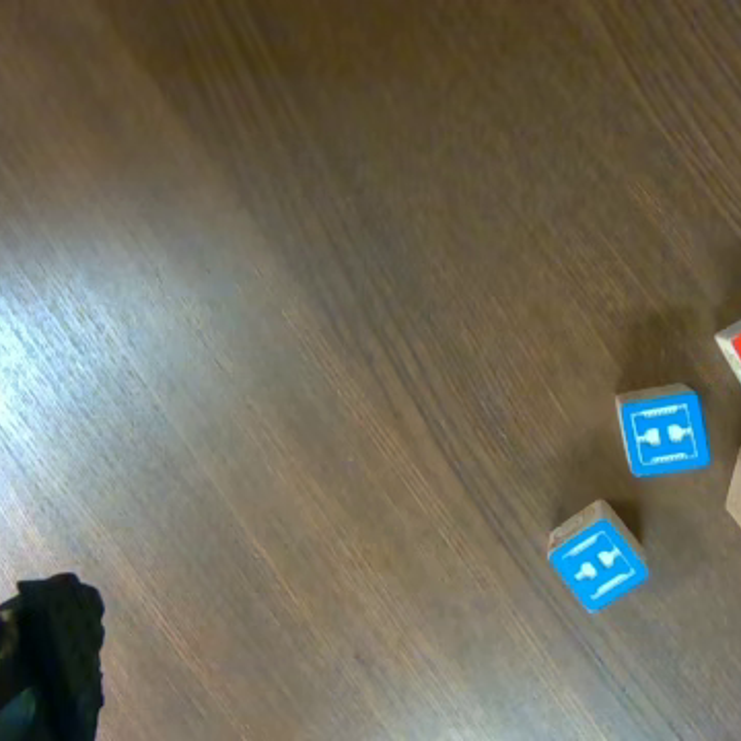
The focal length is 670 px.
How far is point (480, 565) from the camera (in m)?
0.317
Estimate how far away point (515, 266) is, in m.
0.300
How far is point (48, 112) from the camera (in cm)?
34.5
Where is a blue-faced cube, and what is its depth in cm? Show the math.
Position in the image: (665, 439)
Edges: (656, 390), (671, 473)
Apparent span = √((671 - 656)² + (473 - 390)²) = 84 px
True span ≈ 3.3 cm
Depth = focal length × true span / apparent span = 670 × 3.3 / 84 = 26.3 cm
